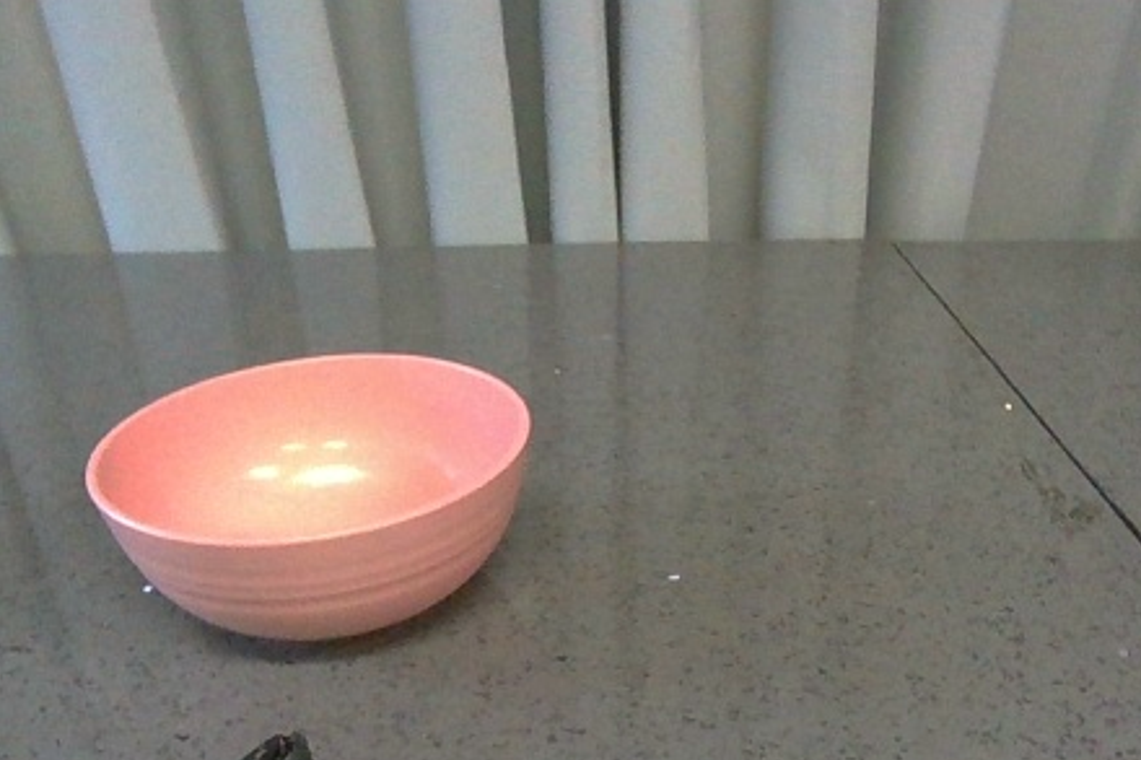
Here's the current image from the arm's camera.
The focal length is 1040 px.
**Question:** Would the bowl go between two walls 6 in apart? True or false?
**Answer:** True.

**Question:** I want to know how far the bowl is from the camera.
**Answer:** 15.3 in.

